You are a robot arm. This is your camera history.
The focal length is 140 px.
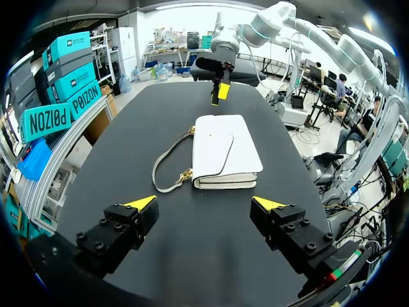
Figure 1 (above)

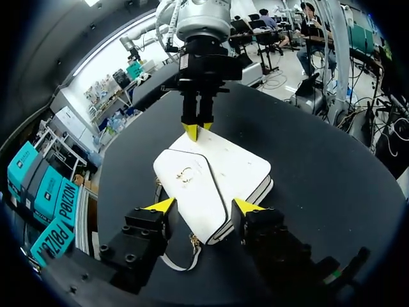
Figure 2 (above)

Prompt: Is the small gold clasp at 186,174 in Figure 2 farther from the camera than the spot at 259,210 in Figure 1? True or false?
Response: True.

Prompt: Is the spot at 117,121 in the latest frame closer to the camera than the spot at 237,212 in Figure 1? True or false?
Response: False.

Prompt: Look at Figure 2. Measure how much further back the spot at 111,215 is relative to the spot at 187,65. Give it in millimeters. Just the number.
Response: 136

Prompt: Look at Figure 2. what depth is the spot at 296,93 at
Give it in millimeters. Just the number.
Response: 834

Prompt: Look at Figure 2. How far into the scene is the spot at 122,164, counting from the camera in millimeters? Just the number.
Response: 455

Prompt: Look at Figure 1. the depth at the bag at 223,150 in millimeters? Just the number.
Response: 285

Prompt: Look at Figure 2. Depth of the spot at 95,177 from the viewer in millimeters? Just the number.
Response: 2477

